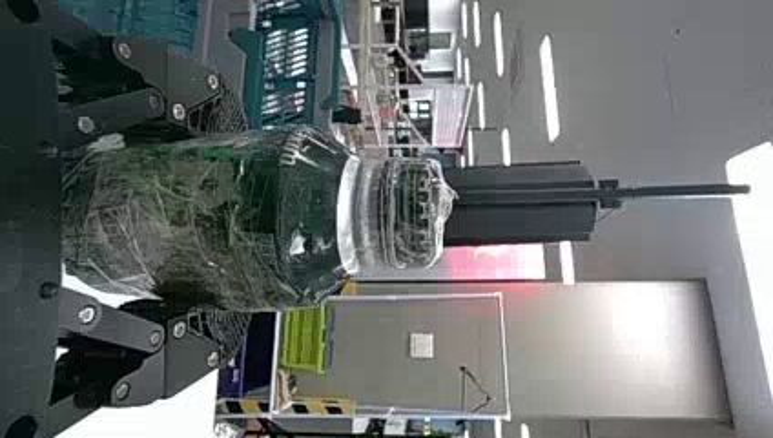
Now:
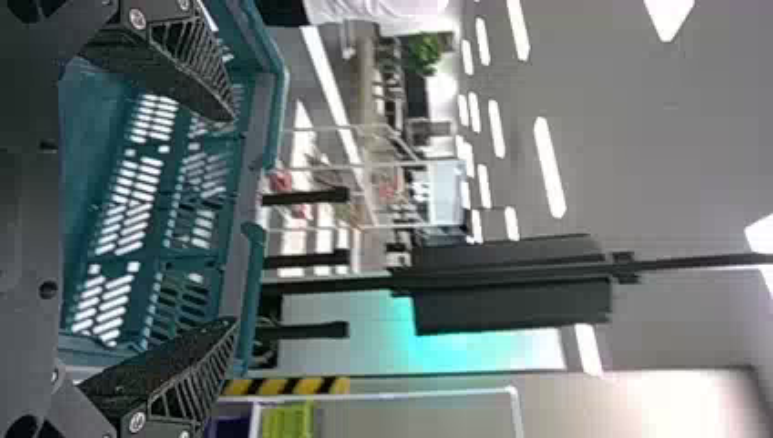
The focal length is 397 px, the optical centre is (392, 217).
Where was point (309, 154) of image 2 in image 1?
hidden
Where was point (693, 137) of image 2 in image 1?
[692, 69]
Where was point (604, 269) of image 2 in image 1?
[593, 194]
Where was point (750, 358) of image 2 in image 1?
[702, 273]
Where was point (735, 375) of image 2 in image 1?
[688, 286]
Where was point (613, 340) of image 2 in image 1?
[586, 255]
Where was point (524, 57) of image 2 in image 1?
out of view
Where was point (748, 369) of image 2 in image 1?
[699, 282]
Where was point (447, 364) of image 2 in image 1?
[443, 272]
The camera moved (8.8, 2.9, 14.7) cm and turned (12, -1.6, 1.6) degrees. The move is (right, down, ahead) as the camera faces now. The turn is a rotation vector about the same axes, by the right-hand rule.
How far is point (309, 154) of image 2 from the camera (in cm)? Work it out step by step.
In image 1: hidden, so can't triangulate
Depth ≈ 416.7 cm
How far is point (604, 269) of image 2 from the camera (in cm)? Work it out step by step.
In image 1: (593, 194)
Lens distortion: small
Corrected for the turn = (593, 194) rotated by (-12, 1.6, -1.6) degrees = (609, 272)
Shift in x = 609 − 604 = 5 px, too small to triangulate
Depth ≈ 134.3 cm
